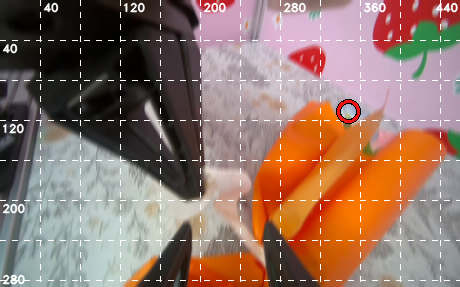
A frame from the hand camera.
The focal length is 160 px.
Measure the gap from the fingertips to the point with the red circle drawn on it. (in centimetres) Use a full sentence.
Distance from the fingertips to the point with the red circle drawn on it: 30 cm.
